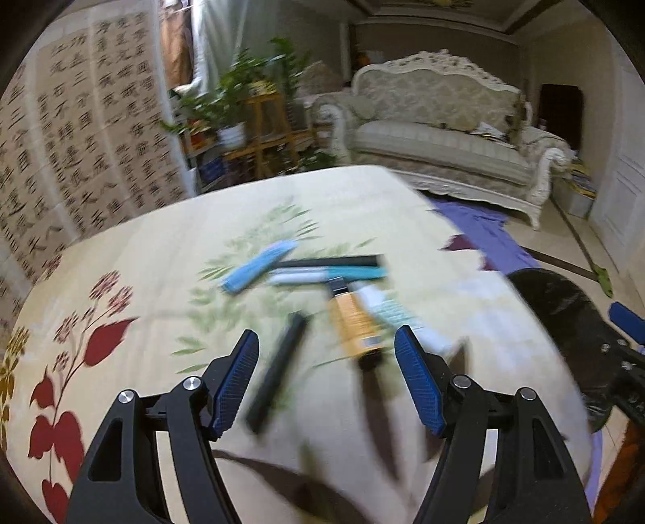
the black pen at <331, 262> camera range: 9 inches.
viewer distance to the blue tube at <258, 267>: 9 inches.
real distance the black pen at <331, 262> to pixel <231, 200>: 9 inches.
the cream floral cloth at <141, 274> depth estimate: 9 inches.
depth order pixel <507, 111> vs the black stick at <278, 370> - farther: Pixel <507, 111>.
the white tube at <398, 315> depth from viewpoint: 7 inches.
